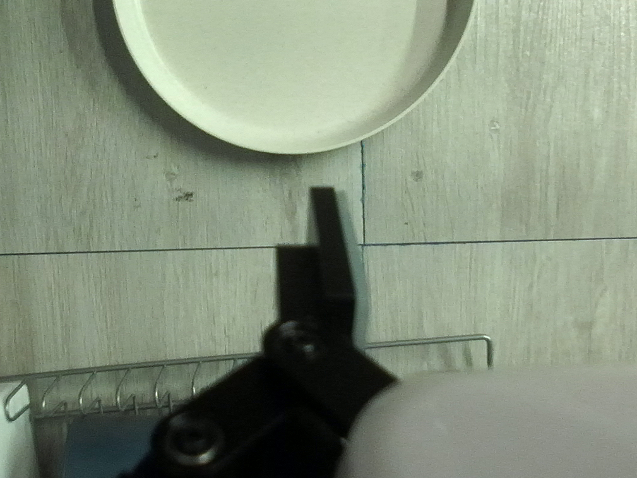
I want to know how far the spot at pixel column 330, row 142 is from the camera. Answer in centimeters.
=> Along the camera's viewing axis, the spot at pixel column 330, row 142 is 48 cm out.
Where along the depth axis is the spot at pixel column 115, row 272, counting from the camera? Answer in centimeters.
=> The z-distance from the camera to the spot at pixel column 115, row 272 is 50 cm.
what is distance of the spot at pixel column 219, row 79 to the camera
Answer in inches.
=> From where the picture was taken, the spot at pixel column 219, row 79 is about 19 in away.
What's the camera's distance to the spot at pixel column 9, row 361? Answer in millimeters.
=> The spot at pixel column 9, row 361 has a depth from the camera of 507 mm.
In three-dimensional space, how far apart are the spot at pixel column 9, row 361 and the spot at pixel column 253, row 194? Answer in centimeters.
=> The vector from the spot at pixel column 9, row 361 to the spot at pixel column 253, row 194 has a length of 23 cm.
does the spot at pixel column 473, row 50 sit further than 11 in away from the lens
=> Yep
